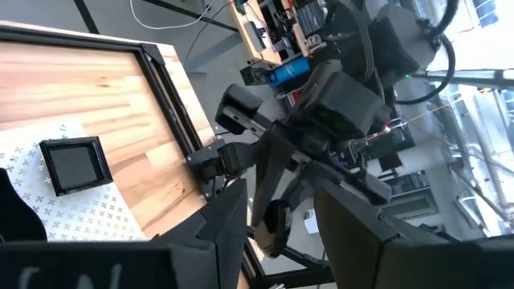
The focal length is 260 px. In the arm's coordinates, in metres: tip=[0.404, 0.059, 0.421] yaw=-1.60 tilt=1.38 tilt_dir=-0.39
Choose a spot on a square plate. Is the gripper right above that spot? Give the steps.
Square plate: at (75, 163)
Going straight down, the gripper lands: left of the picture
Error right in the picture ≈ 0.002 m
Error up in the picture ≈ 0.138 m
Picture right, in the arm's axes = (cos(yaw), sin(yaw)) = (cos(-1.60), sin(-1.60)) = (-0.029, -1.000)
Picture up, in the arm's axes = (-sin(yaw), cos(yaw)) = (1.000, -0.029)
Move = error right × picture right + error up × picture up = 0.002 × (-0.029, -1.000) + 0.138 × (1.000, -0.029) = (0.138, -0.006) m
Goal = tip + move = (0.404, 0.059) + (0.138, -0.006) = (0.542, 0.053) m
Length of the move = √(0.138² + (-0.006)²) = 0.138 m
Lined up (within 0.02 m)? 0.138 ≥ 0.02, so no
